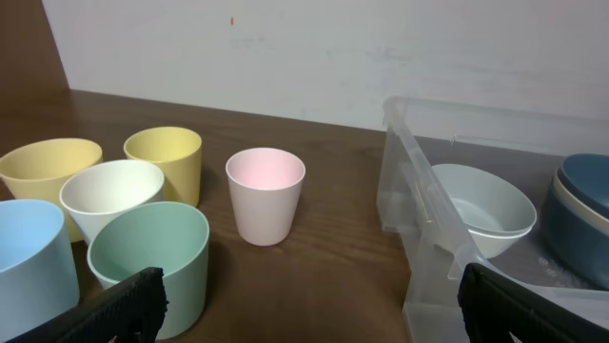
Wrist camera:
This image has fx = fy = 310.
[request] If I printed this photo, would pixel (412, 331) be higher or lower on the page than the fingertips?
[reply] Lower.
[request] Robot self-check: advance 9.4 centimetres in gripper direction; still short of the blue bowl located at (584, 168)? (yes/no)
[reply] Yes.
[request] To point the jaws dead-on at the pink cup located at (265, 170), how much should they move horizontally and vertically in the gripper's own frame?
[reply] Left: 4.6 centimetres and down: 7.6 centimetres.
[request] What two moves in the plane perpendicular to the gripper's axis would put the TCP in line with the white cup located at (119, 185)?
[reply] Left: 17.8 centimetres and down: 6.7 centimetres.
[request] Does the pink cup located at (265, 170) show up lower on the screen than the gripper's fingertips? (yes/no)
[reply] No.
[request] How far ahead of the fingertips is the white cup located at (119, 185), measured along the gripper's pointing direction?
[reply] 18.5 centimetres.
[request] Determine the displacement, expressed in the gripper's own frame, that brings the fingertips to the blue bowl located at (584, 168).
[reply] Right: 30.6 centimetres, down: 7.2 centimetres and forward: 23.4 centimetres.
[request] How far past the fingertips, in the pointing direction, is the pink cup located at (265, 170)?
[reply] 23.7 centimetres.
